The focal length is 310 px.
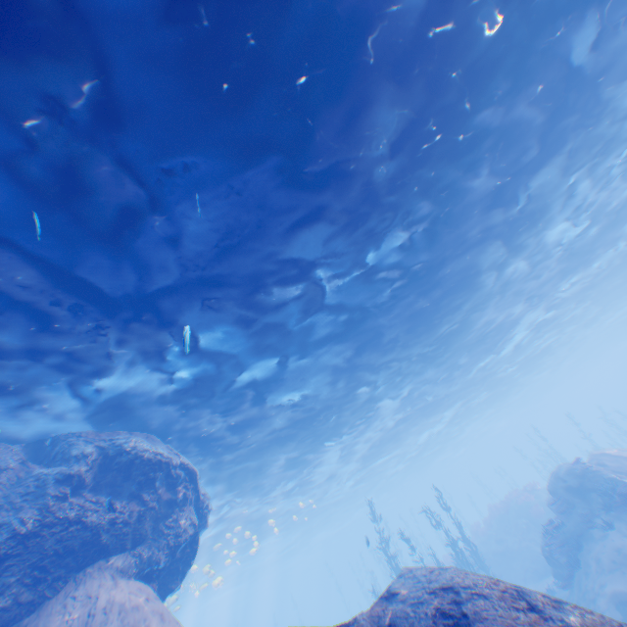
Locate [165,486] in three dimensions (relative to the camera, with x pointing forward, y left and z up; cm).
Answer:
(998, 473, -551)

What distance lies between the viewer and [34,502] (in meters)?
7.81

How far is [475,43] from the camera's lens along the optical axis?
7.25 meters

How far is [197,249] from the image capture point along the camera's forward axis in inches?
304

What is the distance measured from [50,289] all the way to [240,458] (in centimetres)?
1381

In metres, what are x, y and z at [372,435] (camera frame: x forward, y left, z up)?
(26.34, -4.98, -10.25)

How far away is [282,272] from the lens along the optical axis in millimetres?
9469

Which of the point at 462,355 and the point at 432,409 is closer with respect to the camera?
the point at 462,355

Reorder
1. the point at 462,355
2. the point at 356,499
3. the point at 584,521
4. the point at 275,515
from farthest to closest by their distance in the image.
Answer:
1. the point at 356,499
2. the point at 275,515
3. the point at 462,355
4. the point at 584,521

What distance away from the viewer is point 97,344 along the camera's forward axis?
27.3ft

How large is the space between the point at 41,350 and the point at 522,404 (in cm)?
6640

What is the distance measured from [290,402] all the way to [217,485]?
8.20m

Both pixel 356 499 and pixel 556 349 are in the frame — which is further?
pixel 356 499

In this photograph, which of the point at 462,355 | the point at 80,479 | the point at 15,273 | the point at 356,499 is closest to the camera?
the point at 15,273

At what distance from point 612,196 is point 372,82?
16.2m

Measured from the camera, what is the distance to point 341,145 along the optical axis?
24.6 ft

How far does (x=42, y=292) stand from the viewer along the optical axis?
6.81 m

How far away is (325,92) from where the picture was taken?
656 centimetres

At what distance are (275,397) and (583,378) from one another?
284 ft

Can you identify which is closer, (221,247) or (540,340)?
(221,247)

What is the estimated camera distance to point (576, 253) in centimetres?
1861

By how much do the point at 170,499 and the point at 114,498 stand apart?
68.3 inches

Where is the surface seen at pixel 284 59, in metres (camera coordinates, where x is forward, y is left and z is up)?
(5.86, 0.54, 4.75)
